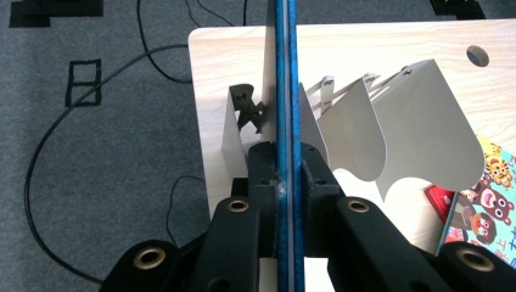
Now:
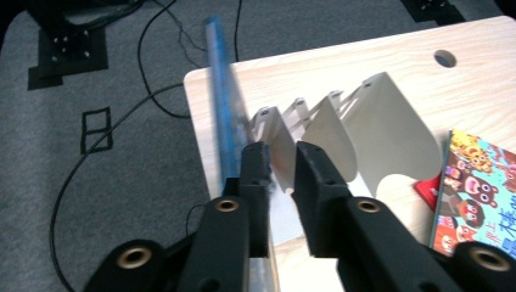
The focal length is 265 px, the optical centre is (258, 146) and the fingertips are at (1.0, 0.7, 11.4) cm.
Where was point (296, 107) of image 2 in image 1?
[321, 87]
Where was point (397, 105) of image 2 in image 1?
[439, 100]
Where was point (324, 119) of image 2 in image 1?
[348, 105]
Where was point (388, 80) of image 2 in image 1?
[435, 70]
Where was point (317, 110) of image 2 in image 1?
[342, 93]
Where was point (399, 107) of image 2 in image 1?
[441, 103]
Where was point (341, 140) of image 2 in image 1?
[363, 131]
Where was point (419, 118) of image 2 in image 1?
[464, 120]
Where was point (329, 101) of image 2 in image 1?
[362, 85]
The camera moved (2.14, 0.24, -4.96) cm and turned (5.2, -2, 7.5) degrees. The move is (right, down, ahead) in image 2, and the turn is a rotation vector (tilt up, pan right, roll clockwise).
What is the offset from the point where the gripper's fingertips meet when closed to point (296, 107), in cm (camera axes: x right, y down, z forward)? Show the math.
Match in image 1: (321, 87)
Lens distortion: small
Without the rotation = (321, 87) rotated by (-5.2, 2, -7.5) degrees = (323, 103)
Parallax in x = 323 - 296 = 27 px
Pixels from centre = 323 - 258 = 65 px
Depth = (focal length * move right - pixels from centre * move ahead) / parallax = (265 * 2.14 - 65 * (-4.96)) / 27 = (567.1 - (-322.4)) / 27 = 889.5 / 27 = 32.9 cm
Right of the camera = (x - centre x) * depth / focal length = (296 - 258) * 32.9 / 265 = 4.7 cm
Down from the camera = (y - centre y) * depth / focal length = (107 - 146) * 32.9 / 265 = -4.8 cm
From the fingertips = (right, down, depth) - fingertips = (4.7, -4.8, 32.9) - (1.0, 0.7, 11.4) = (3.7, -5.5, 21.5) cm
Is that point where the fingertips would close? no
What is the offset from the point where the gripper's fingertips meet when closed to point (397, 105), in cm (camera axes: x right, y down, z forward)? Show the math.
Match in image 1: (439, 100)
Lens distortion: small
Without the rotation = (439, 100) rotated by (-5.2, 2, -7.5) degrees = (444, 100)
Parallax in x = 444 - 397 = 47 px
Pixels from centre = 444 - 258 = 186 px
Depth = (focal length * move right - pixels from centre * move ahead) / parallax = (265 * 2.14 - 186 * (-4.96)) / 47 = (567.1 - (-922.56)) / 47 = 1489.66 / 47 = 31.7 cm
Right of the camera: about 16.8 cm
Down from the camera: about -4.9 cm
From the fingertips = (right, down, depth) - fingertips = (16.8, -4.9, 31.7) - (1.0, 0.7, 11.4) = (15.8, -5.6, 20.3) cm
Is that point where the fingertips would close? no
